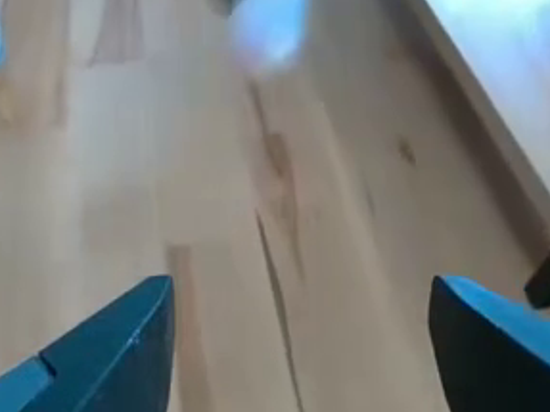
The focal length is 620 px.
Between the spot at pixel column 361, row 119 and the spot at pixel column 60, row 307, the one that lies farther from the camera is the spot at pixel column 361, row 119.
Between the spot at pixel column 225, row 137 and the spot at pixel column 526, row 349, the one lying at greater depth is the spot at pixel column 225, row 137.
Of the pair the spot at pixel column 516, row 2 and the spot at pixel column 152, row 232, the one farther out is the spot at pixel column 516, row 2.
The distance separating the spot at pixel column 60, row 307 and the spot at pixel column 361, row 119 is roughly 17.8 cm.
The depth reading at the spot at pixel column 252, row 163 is 31.0 cm.
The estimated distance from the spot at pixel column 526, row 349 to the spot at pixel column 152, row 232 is 22.0 cm.
